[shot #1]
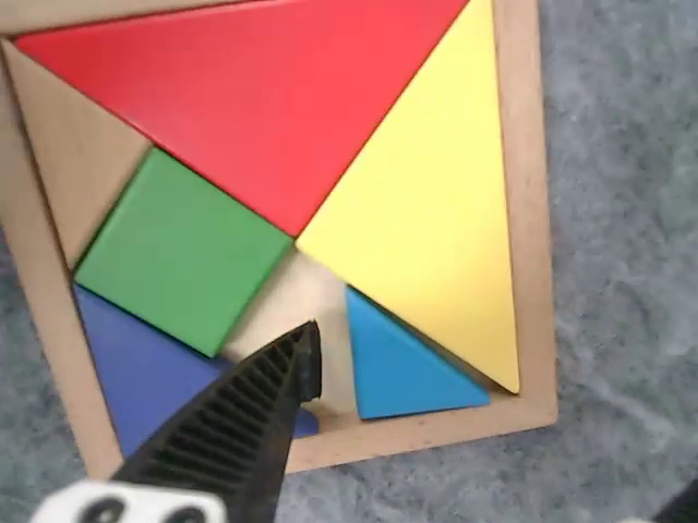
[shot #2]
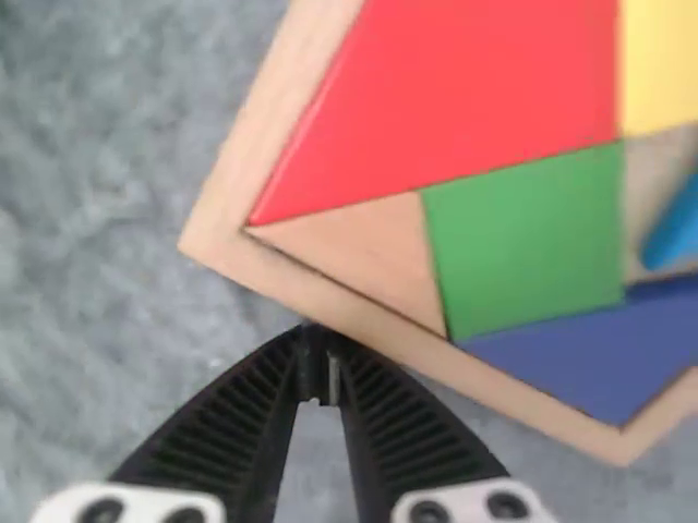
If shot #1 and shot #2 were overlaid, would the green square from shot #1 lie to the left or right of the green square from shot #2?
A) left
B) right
A
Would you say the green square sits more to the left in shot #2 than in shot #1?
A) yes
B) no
B
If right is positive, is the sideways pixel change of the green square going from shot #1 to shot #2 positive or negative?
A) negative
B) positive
B
